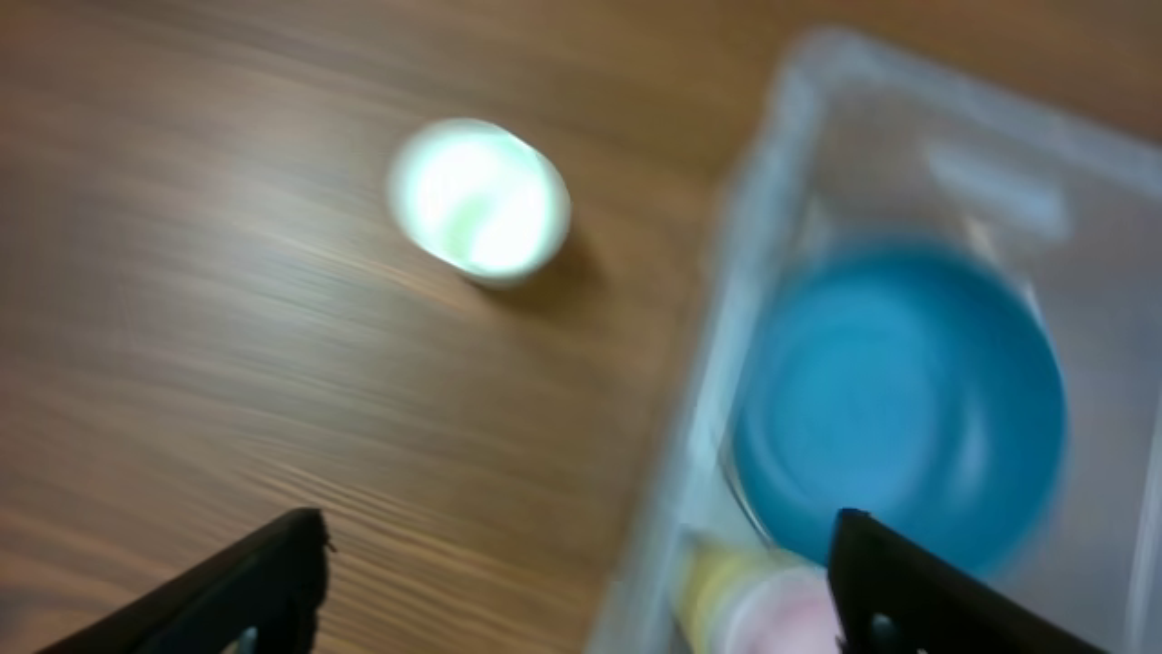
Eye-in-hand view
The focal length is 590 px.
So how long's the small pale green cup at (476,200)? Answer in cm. I make the small pale green cup at (476,200) about 12.4 centimeters.
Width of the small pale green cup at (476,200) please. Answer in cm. I'd put it at 7.6 centimeters.
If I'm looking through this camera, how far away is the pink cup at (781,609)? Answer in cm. The pink cup at (781,609) sits about 24.2 centimeters away.
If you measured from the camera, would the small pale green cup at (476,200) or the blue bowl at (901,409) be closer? The small pale green cup is closer to the camera.
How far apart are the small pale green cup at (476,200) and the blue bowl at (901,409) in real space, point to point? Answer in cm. That's roughly 29.3 centimeters.
